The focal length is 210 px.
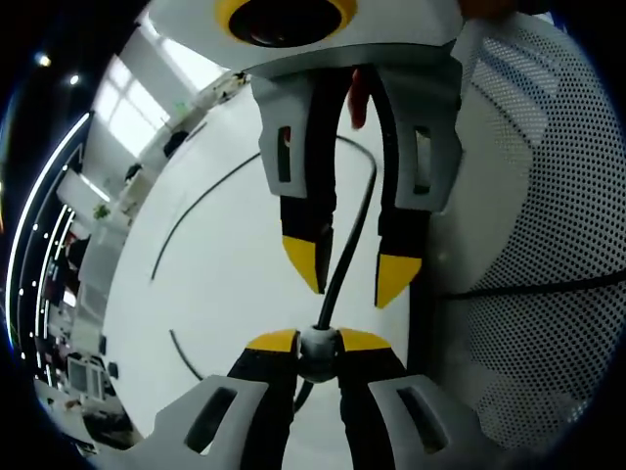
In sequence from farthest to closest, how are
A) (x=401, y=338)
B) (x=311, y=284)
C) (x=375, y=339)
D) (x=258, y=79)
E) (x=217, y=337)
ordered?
1. (x=217, y=337)
2. (x=401, y=338)
3. (x=311, y=284)
4. (x=375, y=339)
5. (x=258, y=79)

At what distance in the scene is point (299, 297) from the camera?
0.227 metres

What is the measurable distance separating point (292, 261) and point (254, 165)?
364 millimetres

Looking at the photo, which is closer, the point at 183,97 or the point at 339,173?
the point at 339,173

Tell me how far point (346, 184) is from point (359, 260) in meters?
0.115

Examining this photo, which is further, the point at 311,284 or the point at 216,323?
the point at 216,323

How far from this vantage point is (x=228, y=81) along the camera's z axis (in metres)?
1.097

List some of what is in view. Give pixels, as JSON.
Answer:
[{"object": "grey cable gland", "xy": [320, 353]}]

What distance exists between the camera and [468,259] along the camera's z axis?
6.64 inches

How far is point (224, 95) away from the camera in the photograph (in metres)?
1.084

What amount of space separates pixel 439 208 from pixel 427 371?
15.8 centimetres

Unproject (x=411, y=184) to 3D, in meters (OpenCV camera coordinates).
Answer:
(0.035, -0.019, 0.069)

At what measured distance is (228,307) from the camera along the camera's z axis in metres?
0.260

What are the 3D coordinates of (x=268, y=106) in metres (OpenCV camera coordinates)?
(-0.021, -0.056, 0.075)

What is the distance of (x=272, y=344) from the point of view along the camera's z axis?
0.086m

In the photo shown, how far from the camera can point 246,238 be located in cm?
30.9

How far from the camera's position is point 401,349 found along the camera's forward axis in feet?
0.518

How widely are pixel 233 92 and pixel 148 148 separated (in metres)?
2.861
